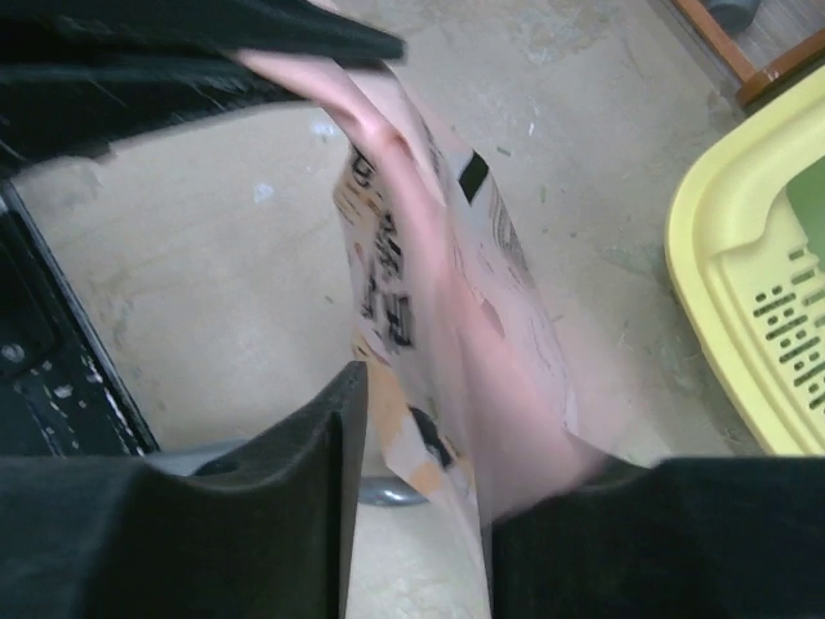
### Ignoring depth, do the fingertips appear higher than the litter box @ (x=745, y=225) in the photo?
nope

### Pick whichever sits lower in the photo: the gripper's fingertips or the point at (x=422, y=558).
the point at (x=422, y=558)

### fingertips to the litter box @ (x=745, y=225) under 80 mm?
nope

